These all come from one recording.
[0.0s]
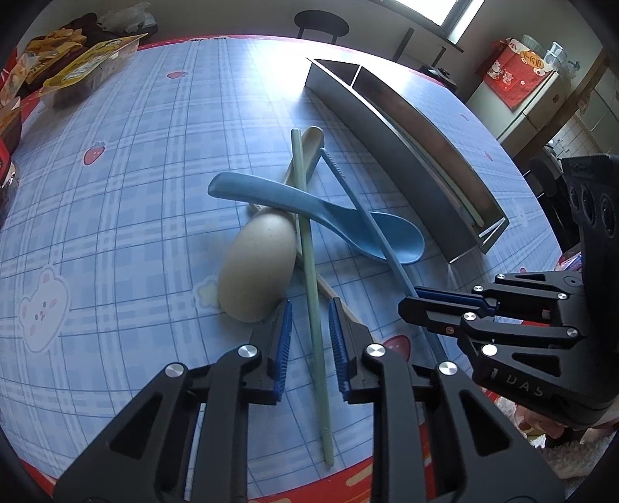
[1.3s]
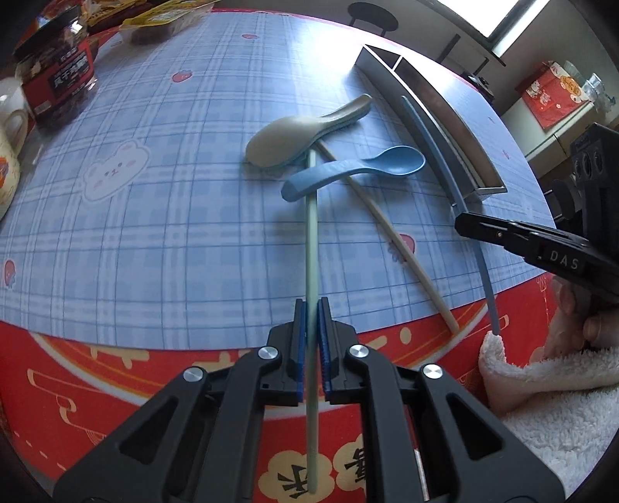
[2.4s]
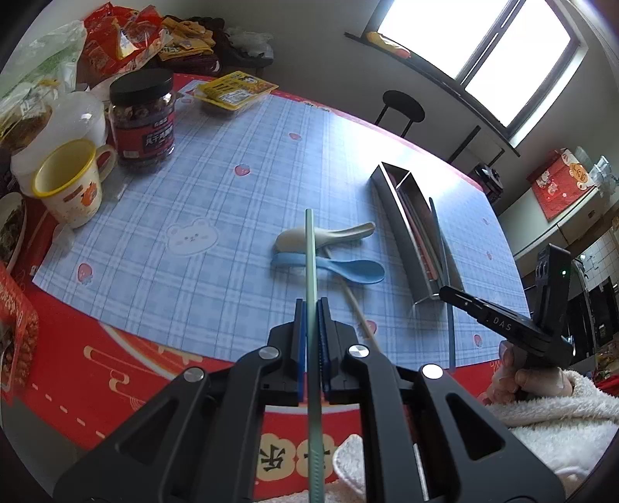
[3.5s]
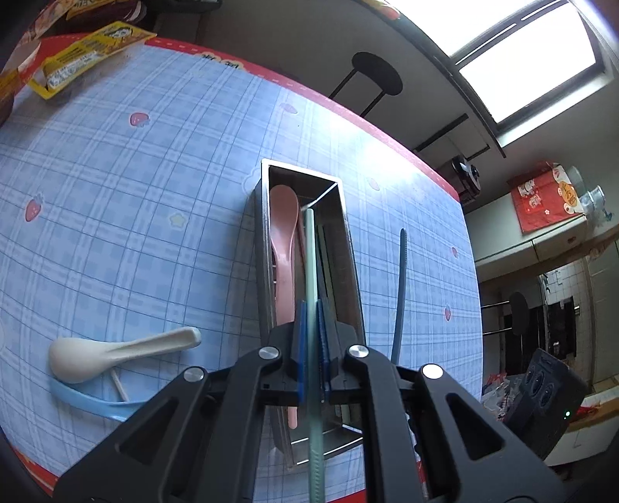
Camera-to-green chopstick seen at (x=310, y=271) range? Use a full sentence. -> The estimated depth of the green chopstick seen at (x=310, y=271) from the camera is 123 millimetres.
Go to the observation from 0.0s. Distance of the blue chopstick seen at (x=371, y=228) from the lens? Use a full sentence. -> The camera depth at the blue chopstick seen at (x=371, y=228) is 148 millimetres.
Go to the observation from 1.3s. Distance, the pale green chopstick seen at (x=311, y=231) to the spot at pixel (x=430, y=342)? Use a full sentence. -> The vector from the pale green chopstick seen at (x=311, y=231) to the spot at pixel (x=430, y=342) has a length of 130 millimetres.
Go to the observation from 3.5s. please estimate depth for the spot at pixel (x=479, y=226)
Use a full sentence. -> Along the camera's viewing axis, the spot at pixel (x=479, y=226) is 1547 millimetres out.
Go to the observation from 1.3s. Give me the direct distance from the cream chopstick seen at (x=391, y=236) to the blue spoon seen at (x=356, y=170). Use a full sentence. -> In the real scene, the cream chopstick seen at (x=391, y=236) and the blue spoon seen at (x=356, y=170) are separated by 59 millimetres, point to point.
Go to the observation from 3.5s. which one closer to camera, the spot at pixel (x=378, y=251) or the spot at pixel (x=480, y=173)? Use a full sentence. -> In the depth comparison of the spot at pixel (x=378, y=251) and the spot at pixel (x=480, y=173), the closer one is the spot at pixel (x=378, y=251).
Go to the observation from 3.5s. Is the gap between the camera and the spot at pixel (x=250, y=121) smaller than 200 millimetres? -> Nope
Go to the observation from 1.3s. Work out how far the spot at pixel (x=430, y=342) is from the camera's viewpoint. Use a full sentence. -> The spot at pixel (x=430, y=342) sits 162 millimetres from the camera.
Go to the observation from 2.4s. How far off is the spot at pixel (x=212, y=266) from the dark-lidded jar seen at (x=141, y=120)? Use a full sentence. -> The distance from the dark-lidded jar seen at (x=141, y=120) to the spot at pixel (x=212, y=266) is 213 millimetres.
